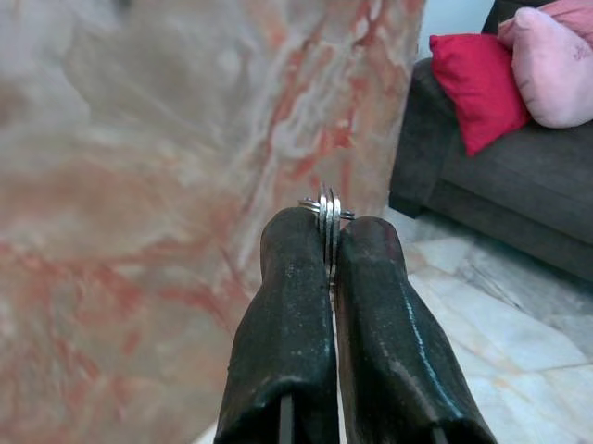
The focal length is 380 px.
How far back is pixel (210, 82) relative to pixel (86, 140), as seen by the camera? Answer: Depth difference is 2 inches.
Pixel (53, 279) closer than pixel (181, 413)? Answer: yes
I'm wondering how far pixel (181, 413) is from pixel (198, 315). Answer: 6 inches or so.
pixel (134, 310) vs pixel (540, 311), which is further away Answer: The more distant is pixel (540, 311).
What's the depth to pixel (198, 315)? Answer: 16 inches, roughly.
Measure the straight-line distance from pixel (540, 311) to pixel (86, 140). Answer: I get 50 inches.
